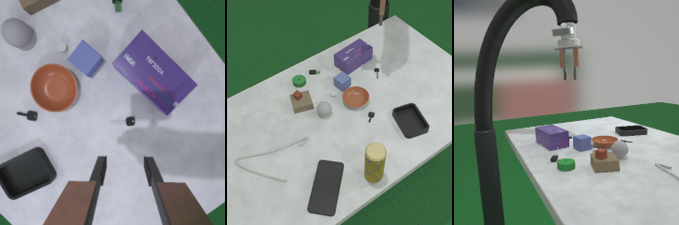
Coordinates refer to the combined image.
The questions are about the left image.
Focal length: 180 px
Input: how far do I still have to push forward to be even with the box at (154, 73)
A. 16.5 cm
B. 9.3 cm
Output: A
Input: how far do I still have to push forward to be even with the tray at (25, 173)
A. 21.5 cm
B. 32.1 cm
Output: A
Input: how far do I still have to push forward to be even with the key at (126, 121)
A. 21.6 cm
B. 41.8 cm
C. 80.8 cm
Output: A
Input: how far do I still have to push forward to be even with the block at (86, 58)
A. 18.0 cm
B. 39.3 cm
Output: A
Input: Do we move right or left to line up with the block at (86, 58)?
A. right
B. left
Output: B
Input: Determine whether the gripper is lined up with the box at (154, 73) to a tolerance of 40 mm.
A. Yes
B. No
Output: B
